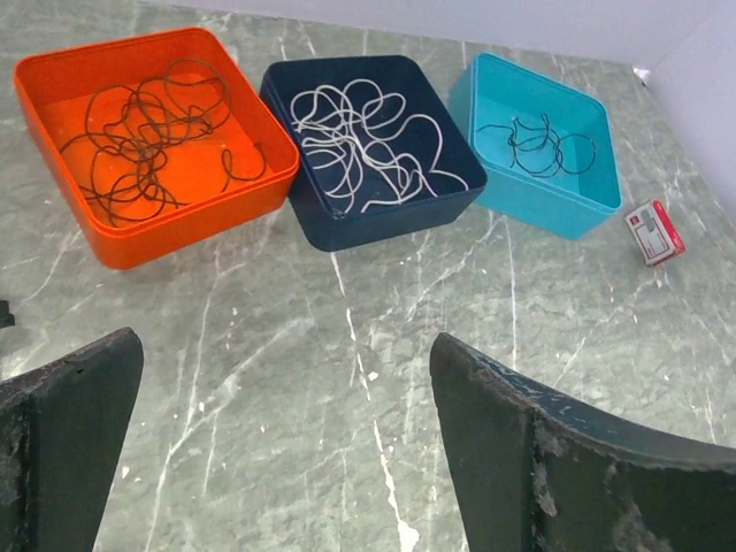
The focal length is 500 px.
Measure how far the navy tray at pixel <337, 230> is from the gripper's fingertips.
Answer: around 29.2 cm
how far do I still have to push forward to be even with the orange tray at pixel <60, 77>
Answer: around 32.7 cm
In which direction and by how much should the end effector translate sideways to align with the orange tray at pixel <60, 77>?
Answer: left by 21.1 cm
